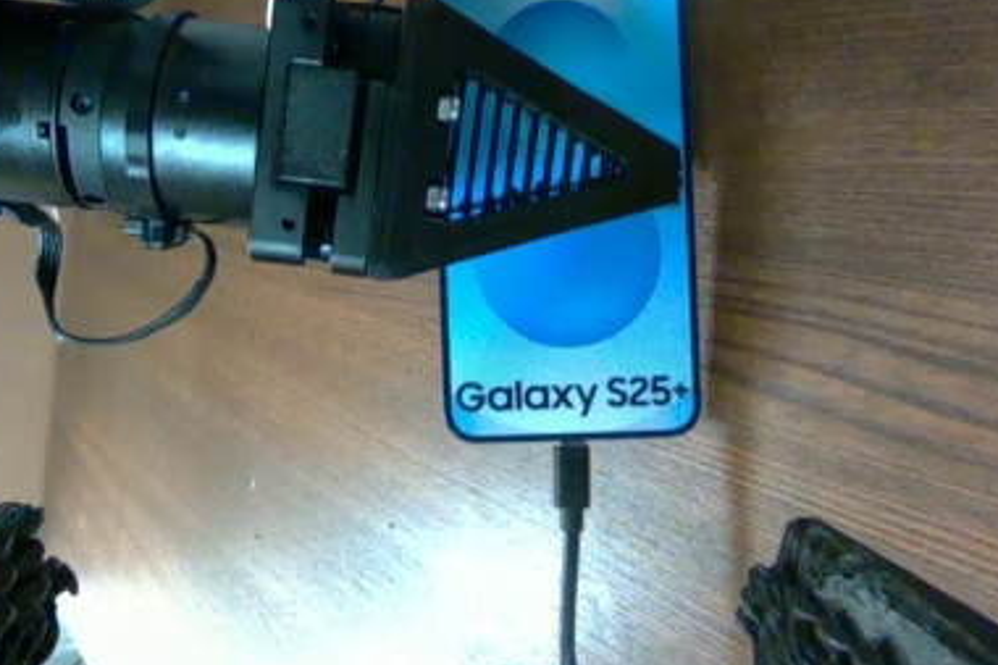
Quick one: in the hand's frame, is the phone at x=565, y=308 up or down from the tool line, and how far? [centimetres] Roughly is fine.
4 cm down
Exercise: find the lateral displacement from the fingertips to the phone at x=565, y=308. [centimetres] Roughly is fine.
4 cm to the right
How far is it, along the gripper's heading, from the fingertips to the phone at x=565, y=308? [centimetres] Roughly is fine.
about 13 cm
